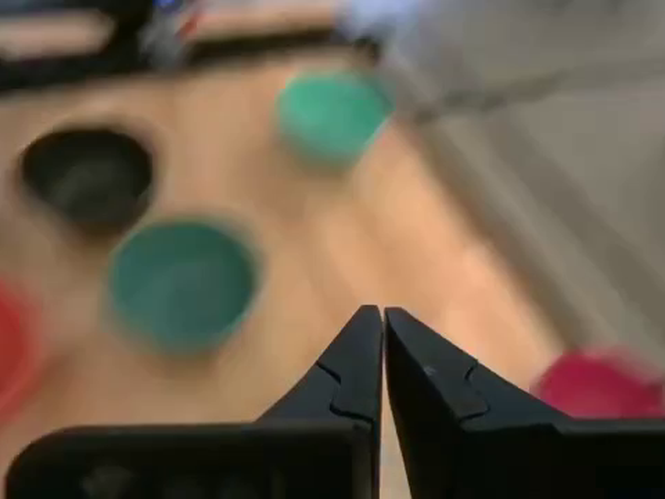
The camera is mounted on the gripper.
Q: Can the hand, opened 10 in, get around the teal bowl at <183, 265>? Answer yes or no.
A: yes
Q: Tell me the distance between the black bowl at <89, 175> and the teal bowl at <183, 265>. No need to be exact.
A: 0.17 m
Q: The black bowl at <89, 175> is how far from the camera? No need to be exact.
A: 0.54 m
